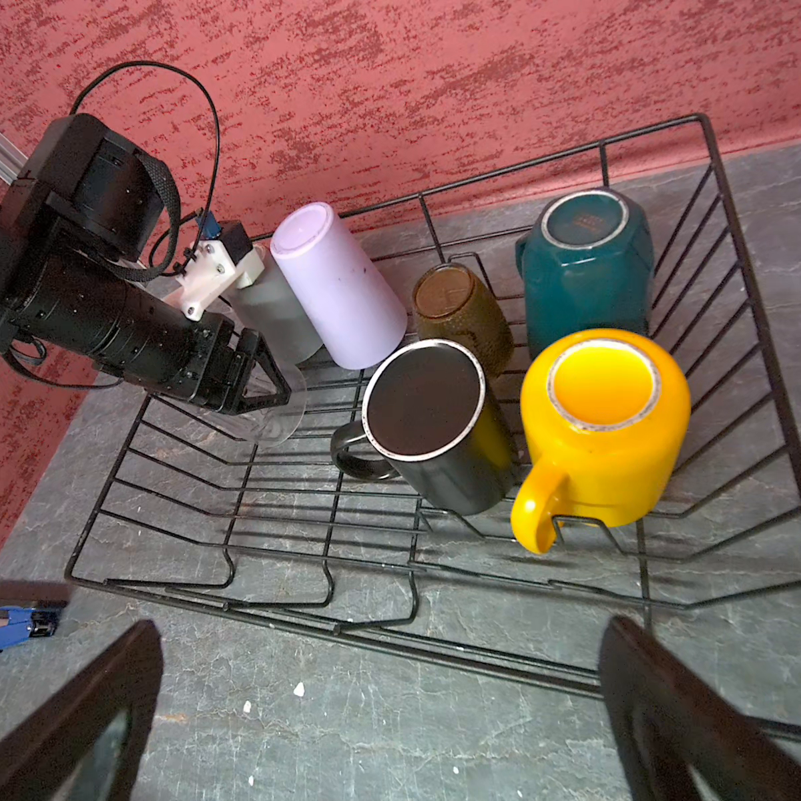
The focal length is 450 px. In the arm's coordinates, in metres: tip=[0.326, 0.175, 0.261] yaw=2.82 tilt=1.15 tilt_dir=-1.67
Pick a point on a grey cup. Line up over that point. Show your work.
Grey cup: pixel (276, 316)
Spot straight below the gripper: (551, 703)
Gap right in the image ≈ -0.176 m
Gap up in the image ≈ 0.302 m
Image right, in the arm's axes = (cos(yaw), sin(yaw)) = (cos(2.82), sin(2.82)) = (-0.949, 0.316)
Image up, in the arm's axes = (-sin(yaw), cos(yaw)) = (-0.316, -0.949)
Move = gap right × image right + gap up × image up = -0.176 × (-0.949, 0.316) + 0.302 × (-0.316, -0.949) = (0.072, -0.342) m
New position = tip + move = (0.326, 0.175) + (0.072, -0.342) = (0.398, -0.167) m
Length of the move = √(0.072² + (-0.342)²) = 0.349 m
Lined up to begin with (within 0.02 m)? 0.349 ≥ 0.02, so no
